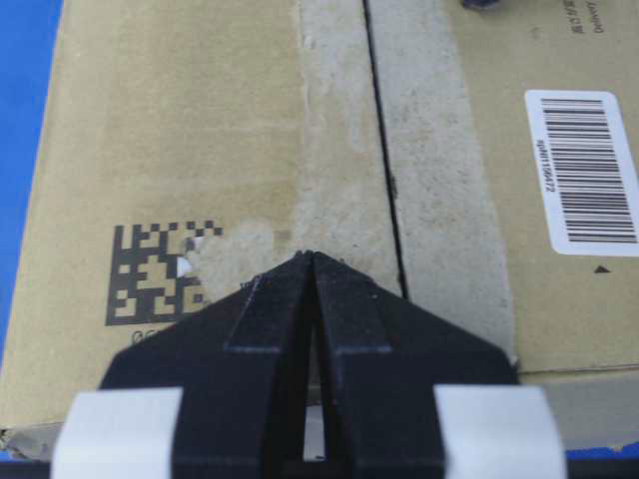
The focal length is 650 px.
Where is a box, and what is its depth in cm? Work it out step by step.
Location: (212, 132)
Opposite edges: (26, 229), (391, 229)
Size in pixels = 391 - 26 = 365 px
True size ≈ 9.5 cm
Distance from the camera = focal length · true size / size in pixels = 650 · 9.5 / 365 = 16.9 cm
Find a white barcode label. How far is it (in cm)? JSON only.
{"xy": [589, 184], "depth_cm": 17.5}
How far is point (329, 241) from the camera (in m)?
0.166
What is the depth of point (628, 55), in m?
0.197
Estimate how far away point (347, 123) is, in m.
0.183
